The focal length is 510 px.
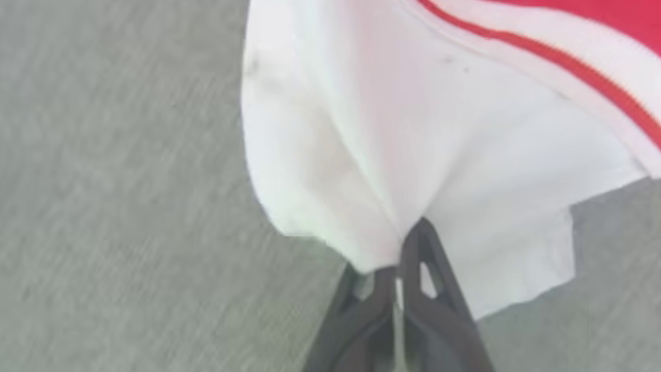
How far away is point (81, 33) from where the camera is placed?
0.19 m

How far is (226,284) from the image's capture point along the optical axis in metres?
0.17

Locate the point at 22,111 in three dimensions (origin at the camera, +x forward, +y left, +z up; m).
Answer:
(0.200, 0.109, 0.027)

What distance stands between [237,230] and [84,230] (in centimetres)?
5.8

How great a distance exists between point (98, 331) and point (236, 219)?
6.6 centimetres

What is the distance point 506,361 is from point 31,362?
0.553 ft

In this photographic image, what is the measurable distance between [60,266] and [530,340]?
0.16m

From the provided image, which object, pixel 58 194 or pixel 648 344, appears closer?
pixel 648 344

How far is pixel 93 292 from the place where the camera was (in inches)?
7.43

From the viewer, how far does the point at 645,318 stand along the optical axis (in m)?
0.14

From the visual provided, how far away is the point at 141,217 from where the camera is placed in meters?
0.18

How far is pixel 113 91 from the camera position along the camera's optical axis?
187 mm

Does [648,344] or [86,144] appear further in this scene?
[86,144]

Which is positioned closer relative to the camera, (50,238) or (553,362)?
(553,362)

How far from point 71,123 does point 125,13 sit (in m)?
0.04

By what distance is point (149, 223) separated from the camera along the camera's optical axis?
18.2 cm

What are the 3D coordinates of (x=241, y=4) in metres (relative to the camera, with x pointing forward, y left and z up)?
(0.172, 0.028, 0.059)

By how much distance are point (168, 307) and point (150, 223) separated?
0.095 ft

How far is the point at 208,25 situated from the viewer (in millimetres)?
175

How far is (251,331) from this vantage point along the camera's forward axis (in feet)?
0.56

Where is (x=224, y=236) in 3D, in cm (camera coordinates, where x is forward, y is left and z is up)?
(17.3, 3.4, -1.7)
